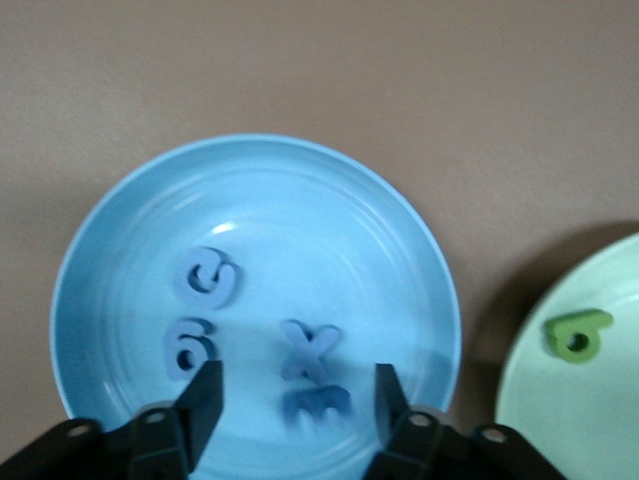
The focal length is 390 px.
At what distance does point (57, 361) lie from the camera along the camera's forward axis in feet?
0.606

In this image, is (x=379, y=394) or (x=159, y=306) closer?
(x=379, y=394)

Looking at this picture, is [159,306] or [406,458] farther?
[159,306]

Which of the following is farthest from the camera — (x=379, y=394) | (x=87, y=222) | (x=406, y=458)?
(x=87, y=222)

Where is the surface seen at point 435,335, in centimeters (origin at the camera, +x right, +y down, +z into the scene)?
(5.6, 4.5, 19.1)

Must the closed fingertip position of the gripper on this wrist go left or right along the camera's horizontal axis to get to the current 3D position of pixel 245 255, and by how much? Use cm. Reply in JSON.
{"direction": "left", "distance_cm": 3.1}

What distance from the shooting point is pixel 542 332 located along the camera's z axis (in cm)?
20.0

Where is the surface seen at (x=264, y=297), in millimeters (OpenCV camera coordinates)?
(-31, 28, 207)

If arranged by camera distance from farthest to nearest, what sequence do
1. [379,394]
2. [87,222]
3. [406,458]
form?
[87,222]
[379,394]
[406,458]

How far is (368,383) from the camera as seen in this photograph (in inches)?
8.22

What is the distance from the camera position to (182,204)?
0.200m

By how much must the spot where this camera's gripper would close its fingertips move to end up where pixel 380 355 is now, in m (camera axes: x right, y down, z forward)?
(0.041, -0.003, 0.042)

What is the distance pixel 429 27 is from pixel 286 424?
225 mm

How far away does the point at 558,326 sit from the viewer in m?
0.192

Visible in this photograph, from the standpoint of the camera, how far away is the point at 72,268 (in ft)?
0.610

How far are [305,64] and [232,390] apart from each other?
18.0 centimetres

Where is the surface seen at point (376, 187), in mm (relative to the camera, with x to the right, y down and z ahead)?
(26, -28, 188)

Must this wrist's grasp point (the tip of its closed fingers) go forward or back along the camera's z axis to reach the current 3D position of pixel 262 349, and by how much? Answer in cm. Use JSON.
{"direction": "forward", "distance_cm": 4.5}

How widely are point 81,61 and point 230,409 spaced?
0.673ft

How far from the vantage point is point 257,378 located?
21.1 centimetres

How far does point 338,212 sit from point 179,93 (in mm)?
107

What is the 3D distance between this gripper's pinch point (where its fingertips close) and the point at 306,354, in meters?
0.039

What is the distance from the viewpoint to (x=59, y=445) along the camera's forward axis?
98 mm

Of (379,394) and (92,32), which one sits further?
(92,32)

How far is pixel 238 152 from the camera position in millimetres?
189

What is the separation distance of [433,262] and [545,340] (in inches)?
3.00

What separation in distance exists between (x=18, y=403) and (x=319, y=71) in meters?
0.249
